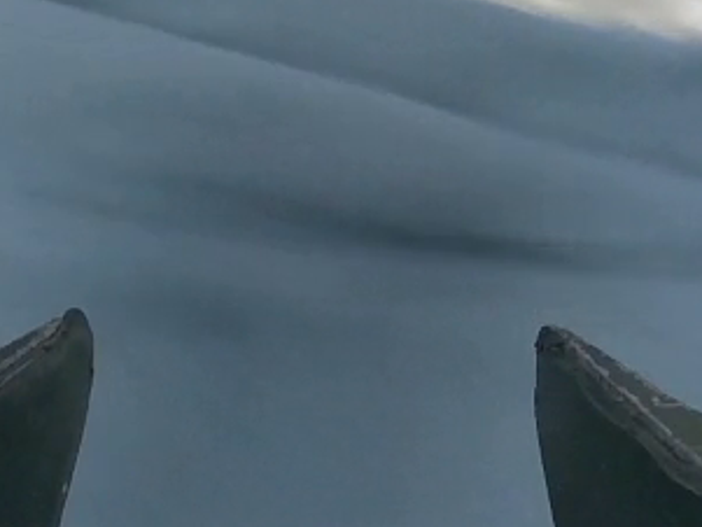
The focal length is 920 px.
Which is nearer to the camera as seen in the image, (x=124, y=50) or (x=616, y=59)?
(x=124, y=50)

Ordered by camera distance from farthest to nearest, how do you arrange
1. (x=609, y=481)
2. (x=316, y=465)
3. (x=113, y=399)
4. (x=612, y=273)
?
(x=612, y=273)
(x=316, y=465)
(x=113, y=399)
(x=609, y=481)

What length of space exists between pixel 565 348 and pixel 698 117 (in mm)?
174

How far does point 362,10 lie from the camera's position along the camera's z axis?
23.9 centimetres

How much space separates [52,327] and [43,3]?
0.108 m

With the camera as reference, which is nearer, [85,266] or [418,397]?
[85,266]

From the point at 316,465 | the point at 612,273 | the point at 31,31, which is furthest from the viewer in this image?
the point at 612,273

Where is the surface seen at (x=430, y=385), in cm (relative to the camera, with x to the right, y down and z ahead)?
(2.3, 3.5, 26.1)

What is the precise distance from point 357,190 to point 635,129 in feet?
0.293

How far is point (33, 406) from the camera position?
125mm

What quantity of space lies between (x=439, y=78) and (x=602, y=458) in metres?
0.156

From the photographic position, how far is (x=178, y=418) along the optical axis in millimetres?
239

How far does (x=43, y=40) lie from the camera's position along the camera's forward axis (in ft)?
0.703

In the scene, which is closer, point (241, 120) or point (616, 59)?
point (241, 120)

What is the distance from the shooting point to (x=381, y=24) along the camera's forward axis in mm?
241

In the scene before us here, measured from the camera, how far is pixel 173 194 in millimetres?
230

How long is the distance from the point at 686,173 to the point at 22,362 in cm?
22.1

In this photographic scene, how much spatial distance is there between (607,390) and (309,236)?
140 mm

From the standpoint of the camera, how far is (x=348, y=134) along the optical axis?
0.243 meters

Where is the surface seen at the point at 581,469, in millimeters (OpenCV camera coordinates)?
(30, 27, 120)

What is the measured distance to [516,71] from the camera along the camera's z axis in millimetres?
256

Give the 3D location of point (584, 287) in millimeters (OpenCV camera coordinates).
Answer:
(70, 7, 274)

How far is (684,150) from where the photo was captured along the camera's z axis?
279 mm
